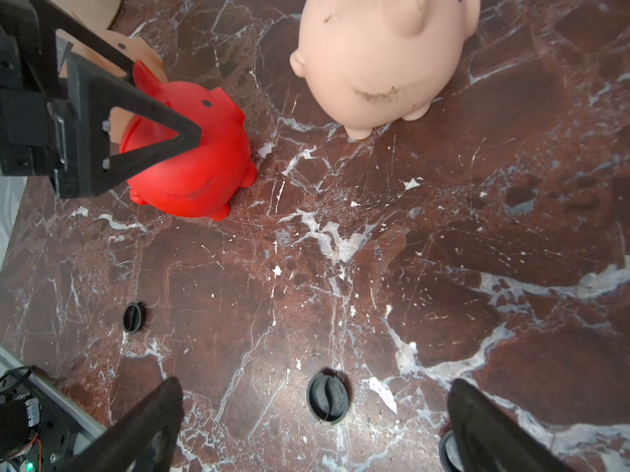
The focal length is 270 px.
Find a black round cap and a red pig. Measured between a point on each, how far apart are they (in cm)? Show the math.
Black round cap: pixel (327, 399), depth ≈ 22.1 cm
Red pig: pixel (191, 184), depth ≈ 22.3 cm
Difference in the image plane ≈ 20.3 cm
Depth difference = 22.3 − 22.1 = 0.2 cm
Straight-line distance = √(difference in the image plane² + depth difference²) = √(20.3² + 0.2²) = 20.3 cm
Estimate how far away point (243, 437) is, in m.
0.247
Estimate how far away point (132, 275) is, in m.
0.345
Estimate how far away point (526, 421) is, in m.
0.171
